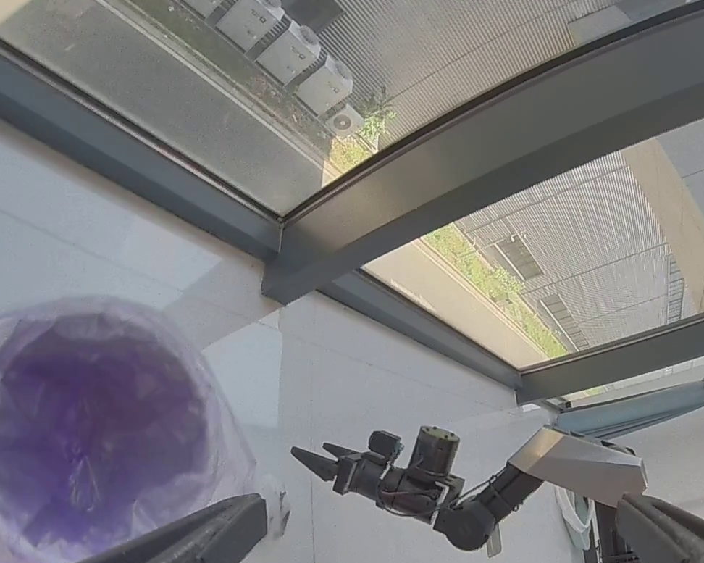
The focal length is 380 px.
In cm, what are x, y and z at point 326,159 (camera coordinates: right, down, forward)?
(-5.0, -22.2, 68.3)

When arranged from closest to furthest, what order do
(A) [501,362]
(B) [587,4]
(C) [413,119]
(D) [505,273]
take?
(B) [587,4] < (C) [413,119] < (D) [505,273] < (A) [501,362]

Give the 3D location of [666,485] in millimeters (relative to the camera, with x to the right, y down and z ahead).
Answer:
(1730, 1136, 1448)

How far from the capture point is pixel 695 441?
142.0cm

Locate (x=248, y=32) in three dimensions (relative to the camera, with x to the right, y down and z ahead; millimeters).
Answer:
(-160, -356, 499)

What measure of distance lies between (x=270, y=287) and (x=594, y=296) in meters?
0.943

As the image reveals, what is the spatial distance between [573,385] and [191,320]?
147.9 centimetres

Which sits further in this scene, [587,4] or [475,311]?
[475,311]

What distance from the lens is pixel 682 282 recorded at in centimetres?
90.5

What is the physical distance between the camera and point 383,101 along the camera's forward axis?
0.582 metres

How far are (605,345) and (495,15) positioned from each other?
1318 mm

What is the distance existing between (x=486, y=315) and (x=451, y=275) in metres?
0.258

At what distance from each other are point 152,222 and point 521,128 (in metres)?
0.595

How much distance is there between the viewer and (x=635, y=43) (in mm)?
363

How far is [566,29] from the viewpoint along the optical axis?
0.436 metres

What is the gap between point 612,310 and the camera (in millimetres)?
1067

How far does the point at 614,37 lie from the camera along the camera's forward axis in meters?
0.385

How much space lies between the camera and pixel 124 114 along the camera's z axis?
0.583 metres

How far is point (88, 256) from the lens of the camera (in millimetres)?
526

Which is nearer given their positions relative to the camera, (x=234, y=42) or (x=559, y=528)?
(x=234, y=42)

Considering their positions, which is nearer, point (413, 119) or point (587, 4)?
point (587, 4)

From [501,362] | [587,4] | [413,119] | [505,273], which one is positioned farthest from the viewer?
[501,362]

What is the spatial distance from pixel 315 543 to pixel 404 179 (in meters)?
0.651
